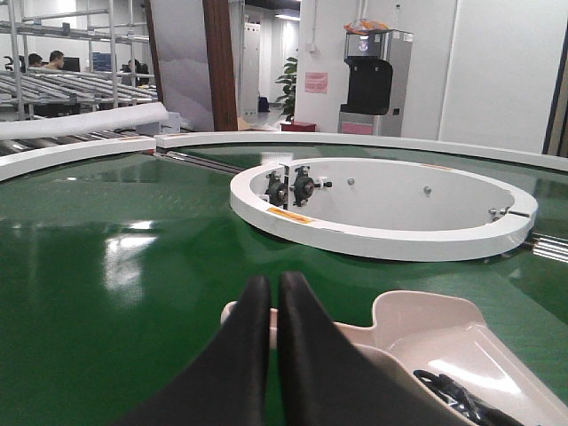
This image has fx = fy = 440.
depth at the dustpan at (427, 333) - 18 inches.
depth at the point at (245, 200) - 30 inches.
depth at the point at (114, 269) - 23 inches.
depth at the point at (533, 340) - 18 inches.
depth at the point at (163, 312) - 19 inches.
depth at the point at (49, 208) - 31 inches.
